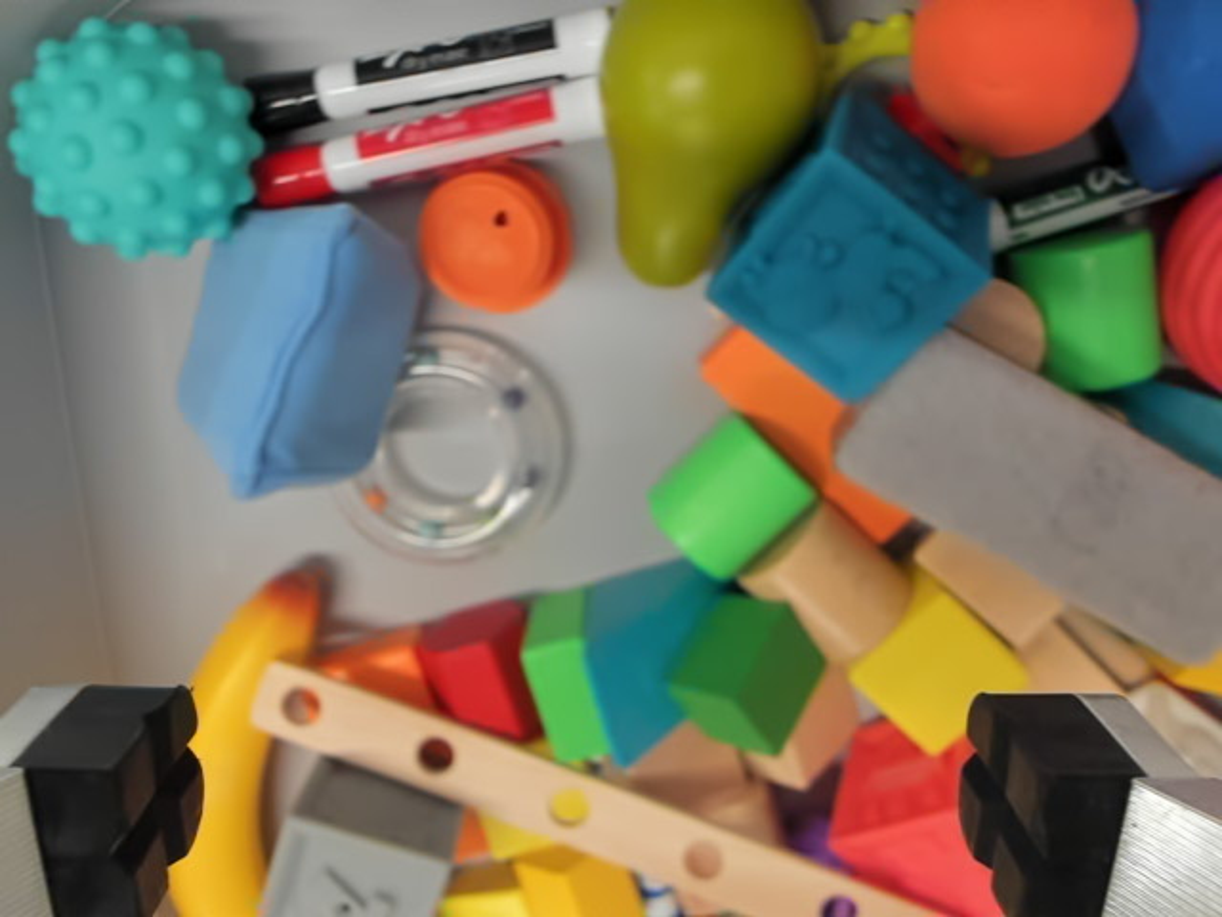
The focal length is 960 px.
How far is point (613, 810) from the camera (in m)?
0.337
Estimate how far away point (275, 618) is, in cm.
34.2
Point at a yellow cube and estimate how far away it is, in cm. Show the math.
Location: (923, 677)
Edges: (888, 715), (978, 619)
Size in the image = sqrt((978 - 888)^2 + (715 - 619)^2) = 132 px
Actual size ≈ 4.6 cm
Depth = focal length * actual size / size in the image = 960 * 4.6 / 132 = 33.5 cm
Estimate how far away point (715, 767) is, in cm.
36.2
